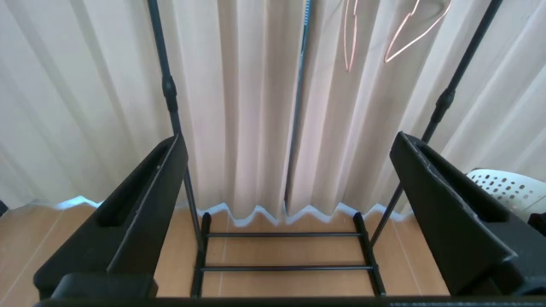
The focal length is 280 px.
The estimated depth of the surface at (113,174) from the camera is 131.0 centimetres.
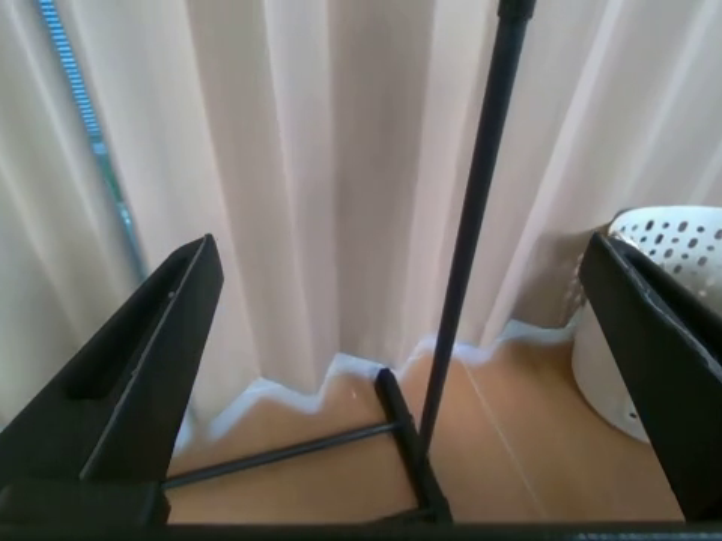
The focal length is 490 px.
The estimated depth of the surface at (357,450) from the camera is 92.1 centimetres.
